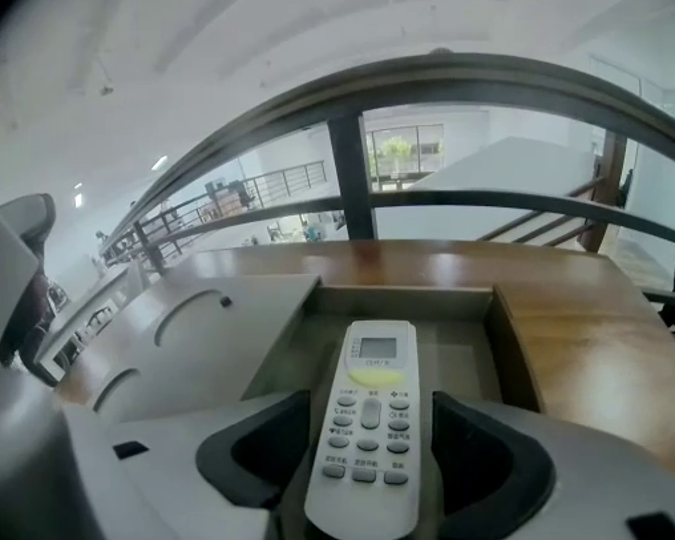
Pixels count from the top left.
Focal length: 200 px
(1) I'm trying to tell which is farther from the camera, pixel x=486, y=202 or pixel x=545, y=217.
Solution: pixel x=545, y=217
(2) Compare the depth of pixel x=203, y=161 and pixel x=360, y=225. Which is farther?
Solution: pixel x=203, y=161
(3) Tell me how far into the scene pixel x=310, y=117 sits, measured from the camera. (Unit: cm)
Solution: 34.4
(4) Could you estimate how far pixel x=537, y=236 is from the camera in cm?
Solution: 133.7
(5) If you stretched a string from pixel x=203, y=161 straight to pixel x=310, y=117, how long would it be in cm?
Solution: 35.9
(6) Tell me how far into the scene pixel x=246, y=137 sits, measured from the camera. (Unit: cm)
Solution: 41.5
